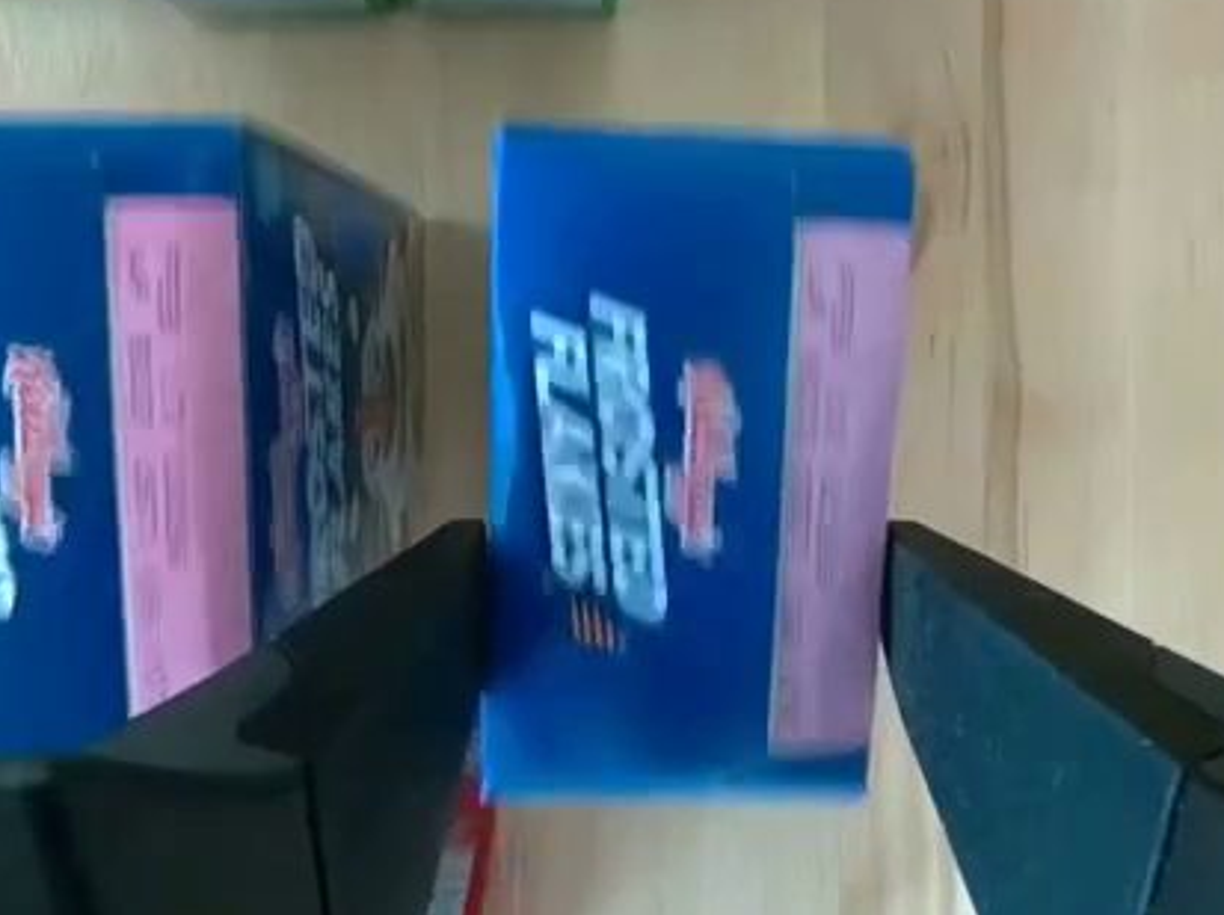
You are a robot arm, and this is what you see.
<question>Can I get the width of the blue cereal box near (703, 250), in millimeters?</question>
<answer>40mm</answer>
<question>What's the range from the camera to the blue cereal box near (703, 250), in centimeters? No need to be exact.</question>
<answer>9cm</answer>
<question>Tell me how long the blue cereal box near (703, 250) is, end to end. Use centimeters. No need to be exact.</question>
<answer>7cm</answer>
